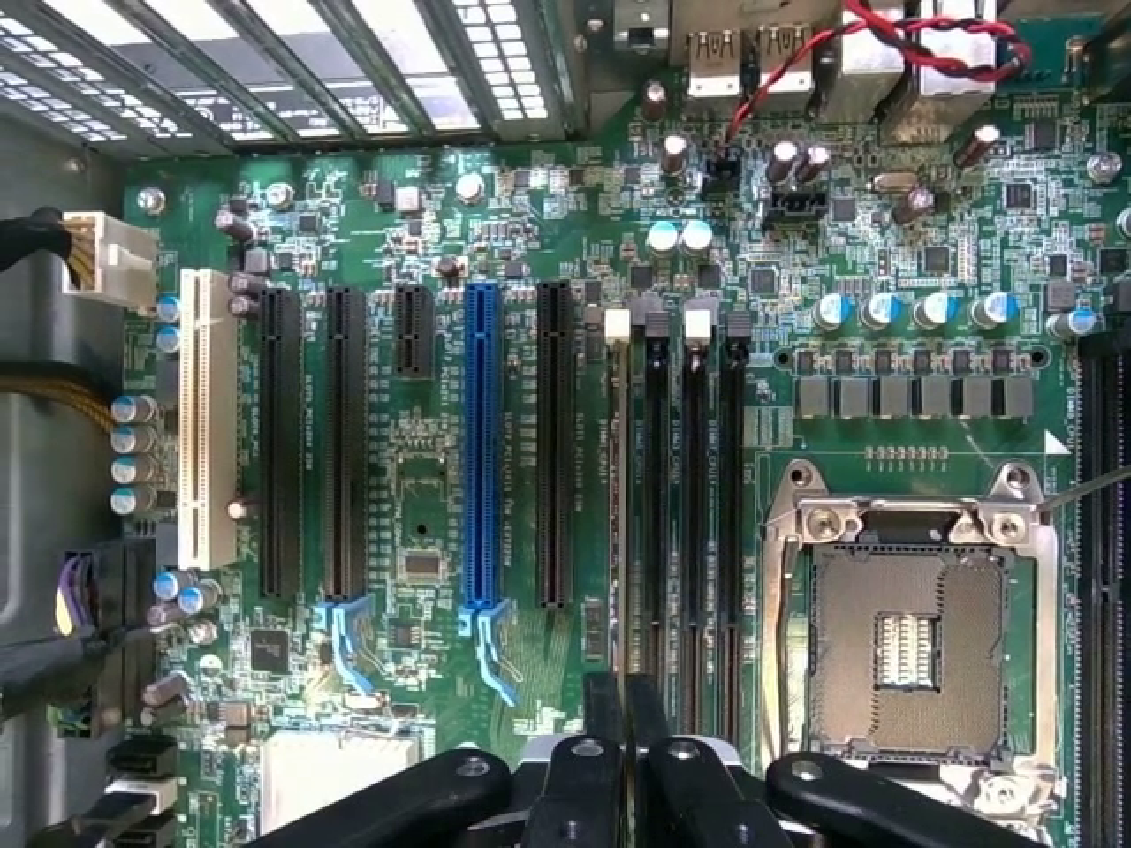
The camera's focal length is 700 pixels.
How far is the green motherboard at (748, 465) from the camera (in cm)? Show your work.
Physical size ≈ 23.7 cm
Endpoints: (235, 465), (1077, 465)
Size in the image = 1077 - 235 = 842 px
Distance = focal length · physical size / size in the image = 700 · 23.7 / 842 = 19.7 cm
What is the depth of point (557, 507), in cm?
19.5
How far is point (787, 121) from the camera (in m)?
0.192
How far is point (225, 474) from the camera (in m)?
0.203
